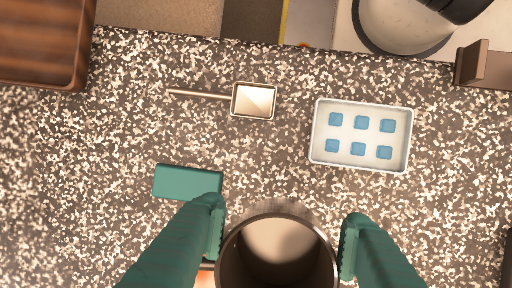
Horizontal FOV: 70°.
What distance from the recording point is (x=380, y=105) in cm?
48.7

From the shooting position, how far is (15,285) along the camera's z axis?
0.556m

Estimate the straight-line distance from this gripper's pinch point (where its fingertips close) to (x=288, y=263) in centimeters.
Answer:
7.2

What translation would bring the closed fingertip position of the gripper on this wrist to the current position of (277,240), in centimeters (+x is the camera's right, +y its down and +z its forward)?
(0.0, 2.1, 5.7)

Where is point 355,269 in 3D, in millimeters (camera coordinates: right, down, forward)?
(69, 87, 254)

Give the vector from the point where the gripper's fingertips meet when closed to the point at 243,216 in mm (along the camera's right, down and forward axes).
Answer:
(-31, -12, 8)

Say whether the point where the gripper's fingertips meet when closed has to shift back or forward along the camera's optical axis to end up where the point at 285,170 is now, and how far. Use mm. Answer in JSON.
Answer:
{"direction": "forward", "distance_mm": 226}

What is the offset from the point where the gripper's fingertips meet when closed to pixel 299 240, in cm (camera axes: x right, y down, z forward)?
(2.1, 2.1, 5.5)

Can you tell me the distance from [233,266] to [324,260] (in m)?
0.080

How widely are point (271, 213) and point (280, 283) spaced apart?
119 mm

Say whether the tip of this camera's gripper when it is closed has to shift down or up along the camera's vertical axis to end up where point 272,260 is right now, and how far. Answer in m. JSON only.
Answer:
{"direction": "down", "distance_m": 0.040}

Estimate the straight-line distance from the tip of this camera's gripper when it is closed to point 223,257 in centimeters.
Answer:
5.0

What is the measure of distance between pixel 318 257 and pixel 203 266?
12.0 cm

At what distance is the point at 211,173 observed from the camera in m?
0.512

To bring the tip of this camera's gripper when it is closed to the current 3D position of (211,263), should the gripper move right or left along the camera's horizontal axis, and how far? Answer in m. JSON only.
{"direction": "left", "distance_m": 0.055}

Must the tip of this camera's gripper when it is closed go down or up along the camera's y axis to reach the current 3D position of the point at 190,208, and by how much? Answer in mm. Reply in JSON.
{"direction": "up", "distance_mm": 25}

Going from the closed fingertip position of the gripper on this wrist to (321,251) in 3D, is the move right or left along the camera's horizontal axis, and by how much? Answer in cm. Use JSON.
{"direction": "right", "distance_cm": 4.0}

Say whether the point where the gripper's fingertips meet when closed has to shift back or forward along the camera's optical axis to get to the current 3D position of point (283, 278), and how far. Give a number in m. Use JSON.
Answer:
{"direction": "forward", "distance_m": 0.057}

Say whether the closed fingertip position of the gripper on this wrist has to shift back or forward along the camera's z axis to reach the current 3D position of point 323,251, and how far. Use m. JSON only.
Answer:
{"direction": "forward", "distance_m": 0.033}

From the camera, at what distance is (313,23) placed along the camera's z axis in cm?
99.0
